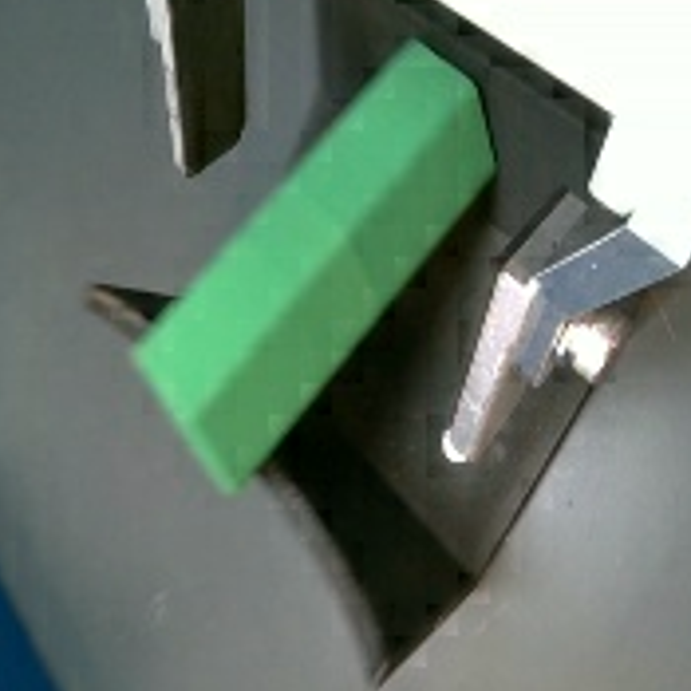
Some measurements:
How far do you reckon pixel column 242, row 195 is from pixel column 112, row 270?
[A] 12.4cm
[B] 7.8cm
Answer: B
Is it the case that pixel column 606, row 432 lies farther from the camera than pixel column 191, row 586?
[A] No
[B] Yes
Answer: A
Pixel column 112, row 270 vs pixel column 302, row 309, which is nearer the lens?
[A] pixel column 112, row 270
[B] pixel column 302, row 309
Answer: B
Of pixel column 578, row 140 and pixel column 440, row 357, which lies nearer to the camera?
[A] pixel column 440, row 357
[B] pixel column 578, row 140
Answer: B
